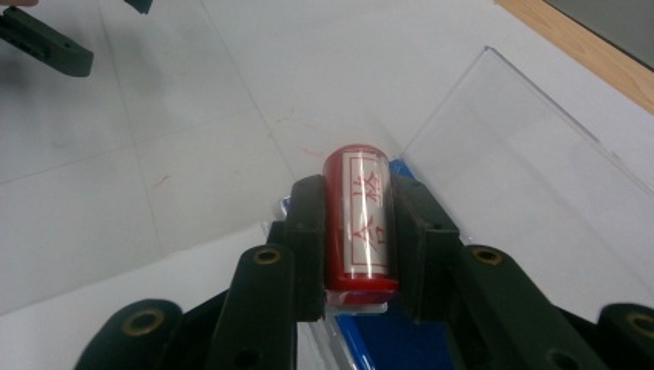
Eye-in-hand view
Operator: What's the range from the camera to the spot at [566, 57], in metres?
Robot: 0.324 metres.
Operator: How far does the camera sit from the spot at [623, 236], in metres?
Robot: 0.217 metres.
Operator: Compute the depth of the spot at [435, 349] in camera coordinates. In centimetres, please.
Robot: 16.0 centimetres.
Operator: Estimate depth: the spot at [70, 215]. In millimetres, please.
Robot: 204 millimetres.
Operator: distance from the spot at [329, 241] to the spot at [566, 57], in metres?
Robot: 0.361 metres.
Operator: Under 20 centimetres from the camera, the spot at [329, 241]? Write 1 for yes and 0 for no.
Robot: 1
